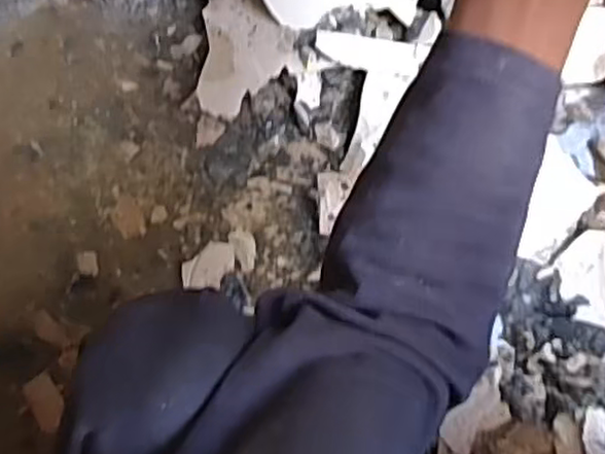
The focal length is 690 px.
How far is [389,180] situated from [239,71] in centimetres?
33.4

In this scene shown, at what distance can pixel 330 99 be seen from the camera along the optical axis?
654 millimetres

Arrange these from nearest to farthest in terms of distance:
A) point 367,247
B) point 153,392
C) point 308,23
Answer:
point 153,392 → point 367,247 → point 308,23

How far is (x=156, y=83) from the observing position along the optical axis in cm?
64.7

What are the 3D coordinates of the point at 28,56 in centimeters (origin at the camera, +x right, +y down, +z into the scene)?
(-27.2, -16.9, 63.6)

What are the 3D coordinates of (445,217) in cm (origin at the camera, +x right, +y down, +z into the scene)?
(6.2, -0.6, 32.7)

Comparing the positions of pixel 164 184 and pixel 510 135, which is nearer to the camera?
pixel 510 135

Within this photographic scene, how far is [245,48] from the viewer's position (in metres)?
0.628

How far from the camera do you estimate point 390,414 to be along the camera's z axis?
0.309 meters

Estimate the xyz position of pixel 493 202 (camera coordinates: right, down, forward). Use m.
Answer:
(0.084, -0.013, 0.330)

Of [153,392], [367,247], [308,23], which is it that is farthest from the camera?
[308,23]

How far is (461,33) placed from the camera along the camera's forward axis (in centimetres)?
31.7

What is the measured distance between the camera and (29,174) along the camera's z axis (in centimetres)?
63.5

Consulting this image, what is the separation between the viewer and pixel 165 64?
0.646m

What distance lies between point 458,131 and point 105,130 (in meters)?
0.417

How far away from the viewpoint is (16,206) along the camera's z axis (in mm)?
635

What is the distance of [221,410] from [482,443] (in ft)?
1.398

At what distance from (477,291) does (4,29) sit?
0.521m

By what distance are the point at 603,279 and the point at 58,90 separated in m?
0.526

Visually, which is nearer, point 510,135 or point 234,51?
point 510,135

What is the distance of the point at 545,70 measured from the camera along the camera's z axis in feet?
1.063

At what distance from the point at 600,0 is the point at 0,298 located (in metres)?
0.606

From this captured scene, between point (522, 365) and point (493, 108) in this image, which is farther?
point (522, 365)
